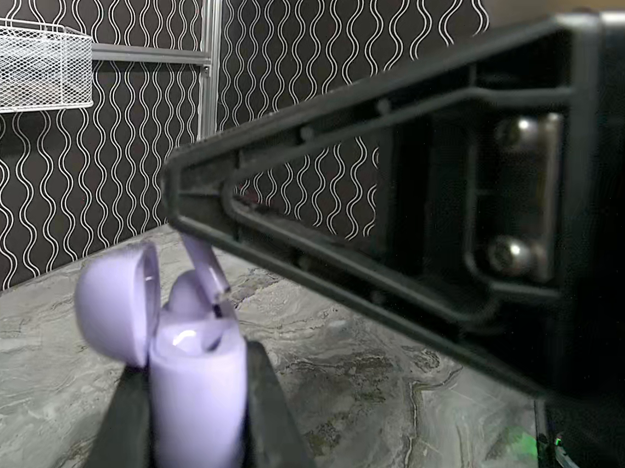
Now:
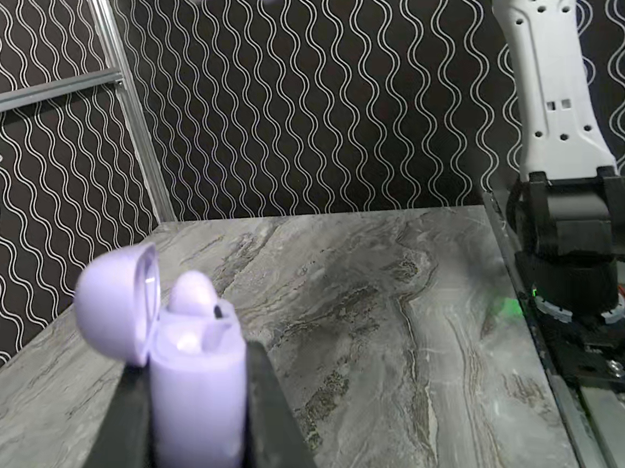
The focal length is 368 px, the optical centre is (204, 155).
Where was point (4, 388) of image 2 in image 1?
[31, 299]
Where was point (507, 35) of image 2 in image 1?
moved
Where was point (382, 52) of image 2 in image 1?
hidden
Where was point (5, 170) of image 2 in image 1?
[87, 111]
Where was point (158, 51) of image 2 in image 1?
[252, 52]
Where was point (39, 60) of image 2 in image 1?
[145, 23]
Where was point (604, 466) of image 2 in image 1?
out of view
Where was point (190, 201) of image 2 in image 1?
hidden
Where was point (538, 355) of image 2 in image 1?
out of view
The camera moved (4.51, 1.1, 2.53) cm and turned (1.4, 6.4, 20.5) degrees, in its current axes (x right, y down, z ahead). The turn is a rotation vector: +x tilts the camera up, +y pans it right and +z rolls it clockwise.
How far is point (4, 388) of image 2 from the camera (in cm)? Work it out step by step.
In image 1: (31, 299)
Lens distortion: small, but non-square pixels can throw off triangulation
Depth ~ 55.8 cm
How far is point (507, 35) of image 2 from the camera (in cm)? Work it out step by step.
In image 1: it moved, so can't triangulate
Depth ~ 37.9 cm
